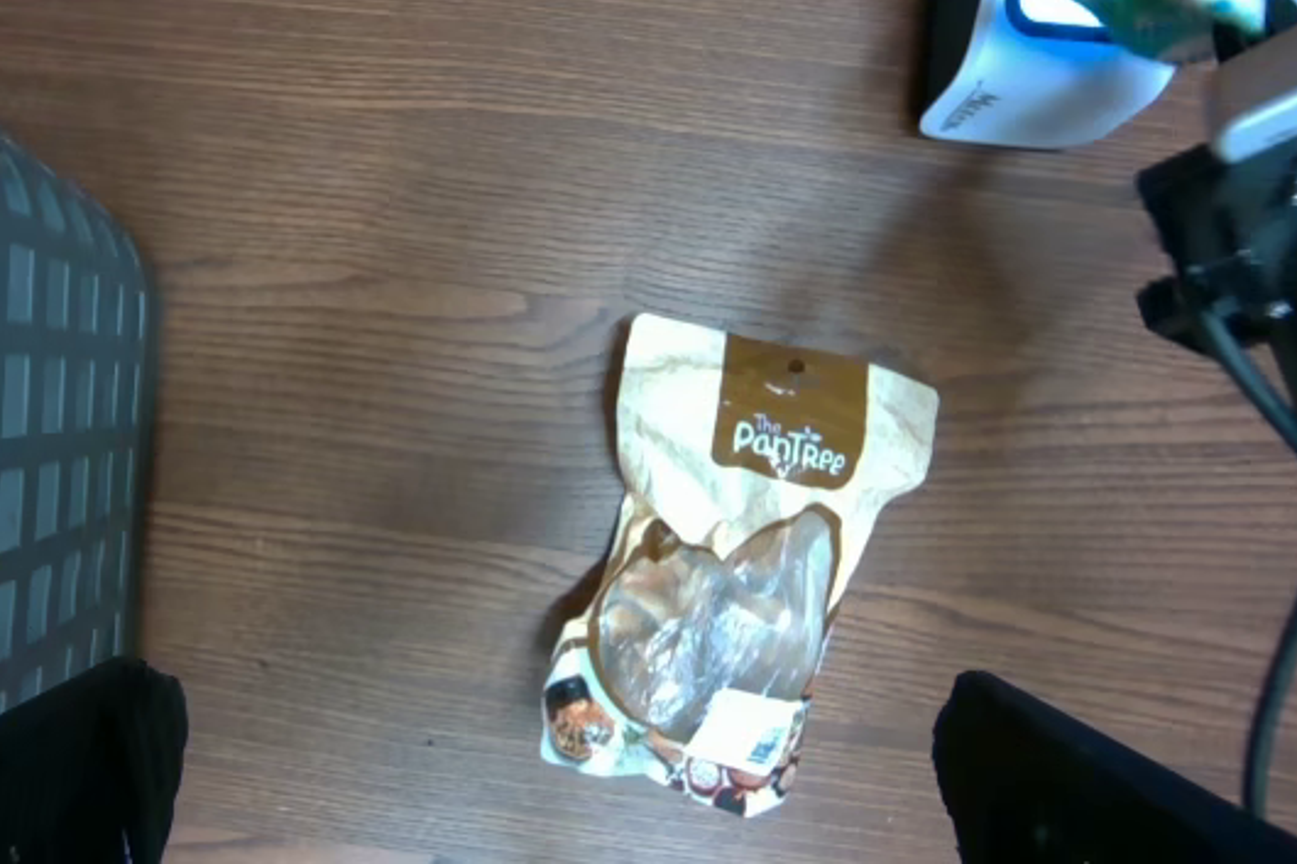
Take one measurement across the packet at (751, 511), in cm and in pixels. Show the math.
Actual size ≈ 21.2 cm
Edge pixels: (684, 791), (791, 348)
Size in pixels = √((791 − 684)² + (791 − 348)²) = 456 px
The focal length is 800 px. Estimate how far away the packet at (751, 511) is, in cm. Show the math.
Depth = focal length × actual size ÷ size in pixels = 800 × 21.2 ÷ 456 = 37.2 cm
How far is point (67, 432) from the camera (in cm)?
29.7
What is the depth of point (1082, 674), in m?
0.403
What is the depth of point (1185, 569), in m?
0.402
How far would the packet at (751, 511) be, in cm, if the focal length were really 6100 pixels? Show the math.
Depth = focal length × actual size ÷ size in pixels = 6100 × 21.2 ÷ 456 = 283.6 cm
